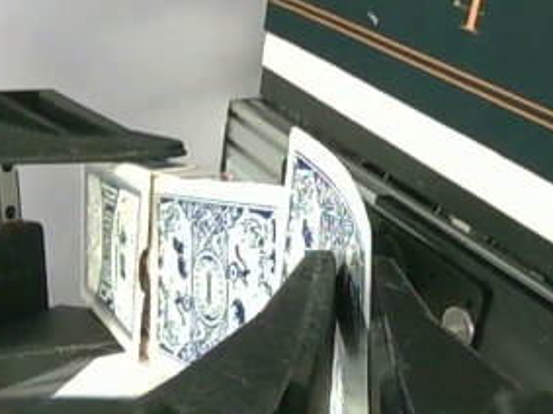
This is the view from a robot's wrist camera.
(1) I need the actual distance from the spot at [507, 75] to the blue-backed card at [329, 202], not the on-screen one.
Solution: ~0.359 metres.
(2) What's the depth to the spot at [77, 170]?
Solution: ~0.762 metres.
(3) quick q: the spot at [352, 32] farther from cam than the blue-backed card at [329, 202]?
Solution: Yes.
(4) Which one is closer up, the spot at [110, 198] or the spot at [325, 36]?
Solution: The spot at [110, 198].
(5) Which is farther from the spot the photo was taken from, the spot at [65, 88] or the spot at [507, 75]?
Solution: The spot at [65, 88].
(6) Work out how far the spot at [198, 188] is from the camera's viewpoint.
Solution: ~0.232 metres.
